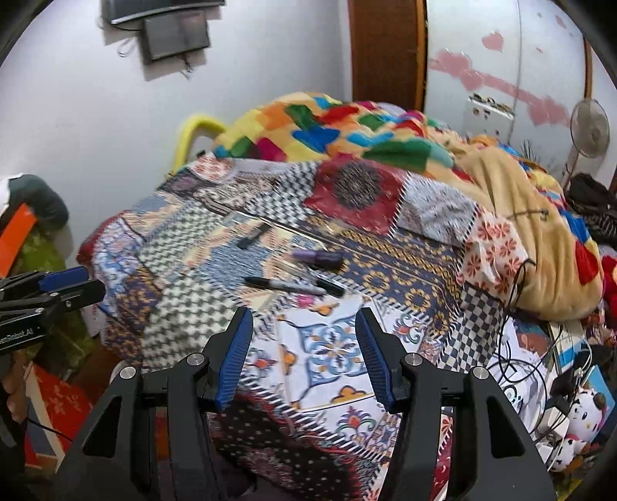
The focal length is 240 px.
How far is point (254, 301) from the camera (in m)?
0.357
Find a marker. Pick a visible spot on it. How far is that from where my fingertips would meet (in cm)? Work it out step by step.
Where the fingertips would meet: at (303, 320), depth ≈ 12.9 cm
Marker: at (251, 280), depth ≈ 37.8 cm
Forward = object depth - fingertip depth = 37.8 - 12.9 = 24.9 cm
Right of the fingertips ≈ -8.1 cm
Down from the fingertips ≈ 0.5 cm
Distance = sqrt(forward^2 + right^2 + down^2) = sqrt(24.9^2 + (-8.1)^2 + 0.5^2) = 26.2 cm
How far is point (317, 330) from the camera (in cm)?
31.4
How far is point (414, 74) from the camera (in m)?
1.725
